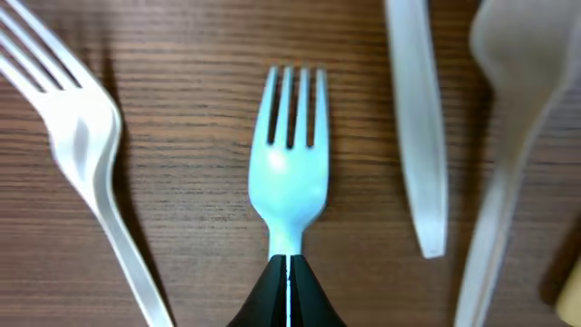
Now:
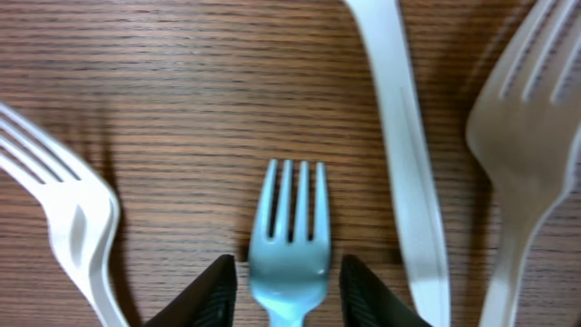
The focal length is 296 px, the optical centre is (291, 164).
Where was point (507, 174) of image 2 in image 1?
[509, 78]
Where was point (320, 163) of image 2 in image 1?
[320, 70]
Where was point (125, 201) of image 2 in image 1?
[127, 114]
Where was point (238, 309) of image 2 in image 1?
[240, 227]
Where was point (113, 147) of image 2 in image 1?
[112, 55]
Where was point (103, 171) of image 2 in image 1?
[104, 81]
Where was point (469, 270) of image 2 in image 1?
[466, 185]
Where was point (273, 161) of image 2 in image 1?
[273, 68]
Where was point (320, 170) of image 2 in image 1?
[321, 77]
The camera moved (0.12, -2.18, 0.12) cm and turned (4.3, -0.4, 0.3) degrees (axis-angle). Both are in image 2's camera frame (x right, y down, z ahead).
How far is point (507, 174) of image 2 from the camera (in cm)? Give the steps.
In image 1: (509, 78)
Lens distortion: small
With the camera's turn undone = (509, 78) rotated by (-4.3, 0.4, -0.3) degrees = (508, 100)
Disparity in y = 100 − 174 = -74 px
Pixels from centre = 100 − 164 = -64 px
Depth = (focal length × move down − pixels from centre × move ahead) ÷ disparity = (296 × (-2.18) − (-64) × 0.12) ÷ (-74) = (-645.28 − (-7.68)) ÷ (-74) = -637.6 ÷ (-74) = 8.6 cm
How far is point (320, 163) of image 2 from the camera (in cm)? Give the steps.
In image 1: (320, 70)
Lens distortion: small
With the camera's turn undone = (320, 70) rotated by (-4.3, 0.4, -0.3) degrees = (321, 94)
Disparity in y = 94 − 163 = -69 px
Pixels from centre = 94 − 164 = -70 px
Depth = (focal length × move down − pixels from centre × move ahead) ÷ disparity = (296 × (-2.18) − (-70) × 0.12) ÷ (-69) = (-645.28 − (-8.4)) ÷ (-69) = -636.88 ÷ (-69) = 9.2 cm
